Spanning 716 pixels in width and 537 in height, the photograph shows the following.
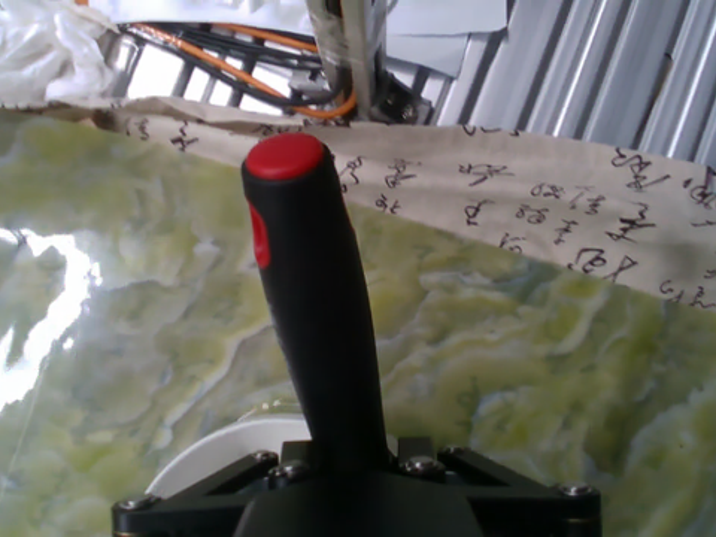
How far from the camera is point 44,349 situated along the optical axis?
476 millimetres

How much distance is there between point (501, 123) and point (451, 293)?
12.6cm

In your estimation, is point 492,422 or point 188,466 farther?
point 492,422

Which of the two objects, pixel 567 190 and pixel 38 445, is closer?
pixel 567 190

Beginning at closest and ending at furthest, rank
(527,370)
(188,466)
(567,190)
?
1. (188,466)
2. (567,190)
3. (527,370)

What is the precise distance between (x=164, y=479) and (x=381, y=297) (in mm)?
180

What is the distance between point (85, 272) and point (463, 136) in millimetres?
281

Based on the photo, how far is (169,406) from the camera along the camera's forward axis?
1.543 feet

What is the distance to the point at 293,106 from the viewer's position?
0.483 metres

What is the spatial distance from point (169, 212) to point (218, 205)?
3.5 cm

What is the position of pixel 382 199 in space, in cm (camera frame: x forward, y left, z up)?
(47.4, -1.7, 4.9)

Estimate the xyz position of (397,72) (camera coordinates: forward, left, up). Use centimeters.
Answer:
(48.3, -2.8, 14.1)

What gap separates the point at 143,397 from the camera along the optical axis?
471mm

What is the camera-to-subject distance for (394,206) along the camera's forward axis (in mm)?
474

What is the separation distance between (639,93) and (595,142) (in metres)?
0.047

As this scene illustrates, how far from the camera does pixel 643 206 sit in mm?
430

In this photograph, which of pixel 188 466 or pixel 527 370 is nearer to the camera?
pixel 188 466

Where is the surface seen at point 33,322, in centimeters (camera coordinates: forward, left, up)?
(47.8, 22.7, -3.8)

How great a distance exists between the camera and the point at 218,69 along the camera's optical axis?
1.596 feet

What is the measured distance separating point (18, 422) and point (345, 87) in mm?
321

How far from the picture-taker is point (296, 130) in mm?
474

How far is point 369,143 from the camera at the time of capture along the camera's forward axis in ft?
1.524

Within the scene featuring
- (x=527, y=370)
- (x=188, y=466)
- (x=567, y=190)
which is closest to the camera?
(x=188, y=466)
